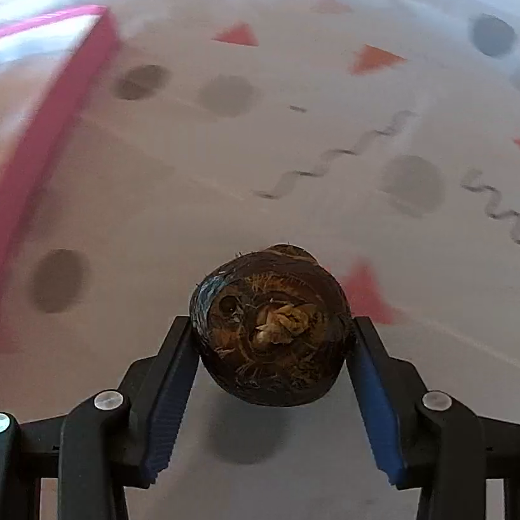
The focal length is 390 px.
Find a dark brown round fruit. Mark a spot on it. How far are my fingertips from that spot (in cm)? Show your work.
Where the fingertips would meet: pixel (274, 328), depth: about 12.9 cm
Dark brown round fruit: pixel (271, 318), depth: about 10.1 cm
Forward = object depth - fingertip depth = 10.1 - 12.9 = -2.8 cm
Right of the fingertips: about -0.1 cm
Down from the fingertips: about -1.1 cm
Total distance = sqrt(forward^2 + right^2 + down^2) = sqrt((-2.8)^2 + (-0.1)^2 + (-1.1)^2) = 3.0 cm
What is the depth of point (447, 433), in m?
0.06
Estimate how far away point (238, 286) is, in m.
0.11
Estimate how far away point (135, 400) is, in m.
0.07
